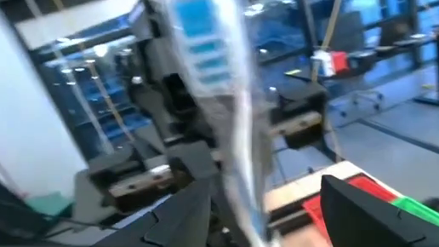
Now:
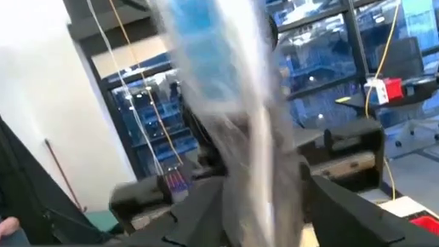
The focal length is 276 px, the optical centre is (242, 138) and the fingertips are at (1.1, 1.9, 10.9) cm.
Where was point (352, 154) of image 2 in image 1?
[301, 114]
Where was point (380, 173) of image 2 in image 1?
[324, 134]
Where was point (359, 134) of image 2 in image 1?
[307, 97]
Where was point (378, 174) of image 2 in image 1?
[321, 132]
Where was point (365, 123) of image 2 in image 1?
[312, 87]
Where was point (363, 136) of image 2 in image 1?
[310, 99]
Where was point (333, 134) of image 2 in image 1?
[284, 98]
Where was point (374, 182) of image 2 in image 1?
[317, 137]
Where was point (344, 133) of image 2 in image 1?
[294, 97]
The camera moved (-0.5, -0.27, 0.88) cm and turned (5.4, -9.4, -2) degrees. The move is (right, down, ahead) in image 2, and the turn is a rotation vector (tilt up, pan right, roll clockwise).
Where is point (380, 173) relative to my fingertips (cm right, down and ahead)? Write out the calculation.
In image 1: (324, 134)
Lens distortion: small
Without the rotation = (324, 134) rotated by (-5.4, 9.4, 2) degrees = (376, 165)
Shift in y = 165 - 173 = -8 px, too small to triangulate
Depth: about 19.4 cm
Right of the camera = (x - centre x) * depth / focal length = (380 - 242) * 19.4 / 276 = 9.7 cm
Down from the camera = (y - centre y) * depth / focal length = (173 - 138) * 19.4 / 276 = 2.5 cm
Offset = (right, down, depth) - fingertips = (9.7, 2.5, 19.4) - (1.1, 1.9, 10.9) = (8.6, 0.6, 8.5) cm
Would closing now pinch that exact spot? no
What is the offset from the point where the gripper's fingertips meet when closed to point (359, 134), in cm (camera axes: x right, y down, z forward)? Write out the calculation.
In image 1: (307, 97)
Lens distortion: small
Without the rotation = (307, 97) rotated by (-5.4, 9.4, 2) degrees = (357, 125)
Shift in y = 125 - 134 = -9 px, too small to triangulate
Depth: about 17.8 cm
Right of the camera = (x - centre x) * depth / focal length = (359 - 242) * 17.8 / 276 = 7.5 cm
Down from the camera = (y - centre y) * depth / focal length = (134 - 138) * 17.8 / 276 = -0.3 cm
Offset = (right, down, depth) - fingertips = (7.5, -0.3, 17.8) - (1.1, 1.9, 10.9) = (6.4, -2.2, 6.9) cm
Would closing now pinch that exact spot? no
